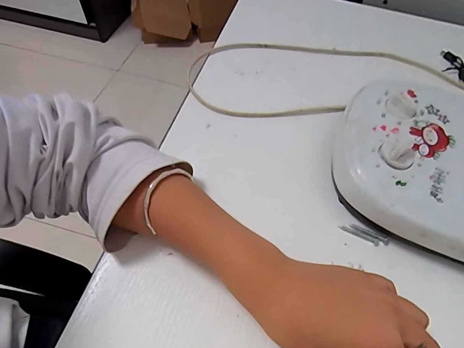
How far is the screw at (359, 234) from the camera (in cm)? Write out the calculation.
Edge pixels: (340, 225), (379, 244)
Physical size ≈ 4.0 cm
Apparent size = √((379 - 340)² + (244 - 225)²) = 43 px
Focal length ≈ 310 px
Depth = focal length × physical size / apparent size = 310 × 4.0 / 43 = 28.8 cm
